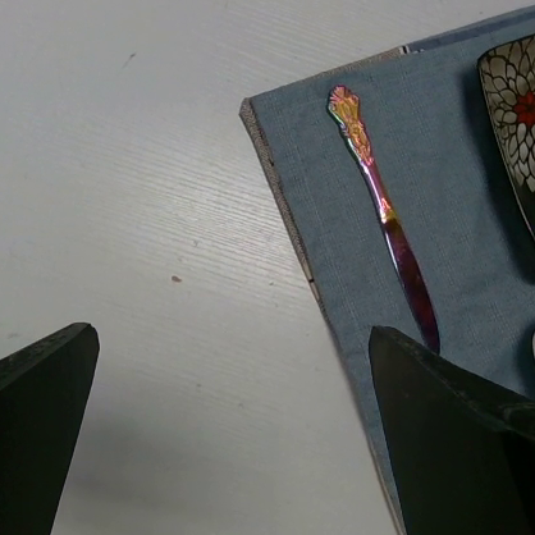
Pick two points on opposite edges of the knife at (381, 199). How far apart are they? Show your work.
Actual span ~ 21.1 cm
Endpoints: (336, 88), (438, 336)
Span in the image = sqrt((438 - 336)**2 + (336 - 88)**2) = 268 px
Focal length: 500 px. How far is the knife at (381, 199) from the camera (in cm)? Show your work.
Depth = focal length * actual span / span in the image = 500 * 21.1 / 268 = 39.4 cm
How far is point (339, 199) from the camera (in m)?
0.390
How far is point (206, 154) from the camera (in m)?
0.377
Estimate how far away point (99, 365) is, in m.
0.359
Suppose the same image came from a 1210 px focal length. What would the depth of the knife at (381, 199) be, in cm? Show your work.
Depth = focal length * actual span / span in the image = 1210 * 21.1 / 268 = 95.3 cm
